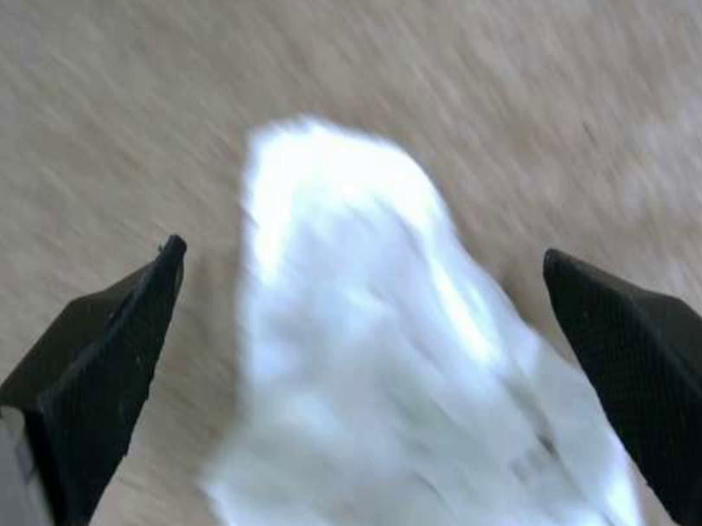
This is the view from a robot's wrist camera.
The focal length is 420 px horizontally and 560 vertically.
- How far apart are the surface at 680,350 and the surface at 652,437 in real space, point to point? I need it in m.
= 0.015
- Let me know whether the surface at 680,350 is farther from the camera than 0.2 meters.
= no
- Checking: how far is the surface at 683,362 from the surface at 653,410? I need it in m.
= 0.010
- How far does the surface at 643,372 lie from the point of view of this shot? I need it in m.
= 0.087
